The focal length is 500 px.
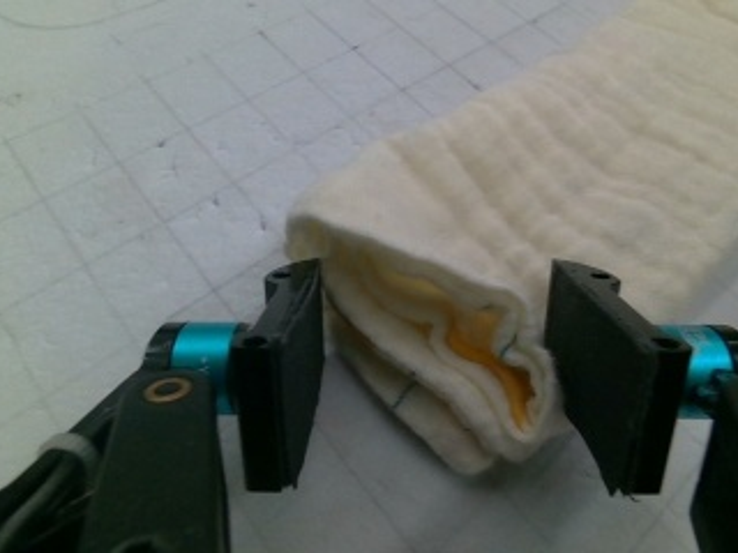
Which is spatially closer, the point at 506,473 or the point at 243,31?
the point at 506,473

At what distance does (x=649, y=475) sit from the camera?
0.210 feet

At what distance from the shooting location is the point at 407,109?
14.9 centimetres

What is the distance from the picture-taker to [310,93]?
15.1 cm

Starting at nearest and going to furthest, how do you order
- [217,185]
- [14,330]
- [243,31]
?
[14,330]
[217,185]
[243,31]

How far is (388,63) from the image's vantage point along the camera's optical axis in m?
0.159

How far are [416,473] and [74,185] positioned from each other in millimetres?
110

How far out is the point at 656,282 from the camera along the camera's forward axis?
9.3 centimetres

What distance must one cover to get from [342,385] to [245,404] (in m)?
0.032

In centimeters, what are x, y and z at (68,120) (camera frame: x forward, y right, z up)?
(14.1, -8.3, 4.3)

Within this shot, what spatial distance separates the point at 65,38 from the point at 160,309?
4.07 inches

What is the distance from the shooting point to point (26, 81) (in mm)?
148

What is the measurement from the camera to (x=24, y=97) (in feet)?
0.473

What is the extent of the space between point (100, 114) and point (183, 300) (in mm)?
67

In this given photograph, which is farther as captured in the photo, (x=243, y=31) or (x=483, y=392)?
(x=243, y=31)

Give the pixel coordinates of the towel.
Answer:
(593, 150)

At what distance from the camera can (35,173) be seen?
13.2cm

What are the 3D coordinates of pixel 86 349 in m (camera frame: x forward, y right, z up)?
(0.110, -0.061, -0.016)
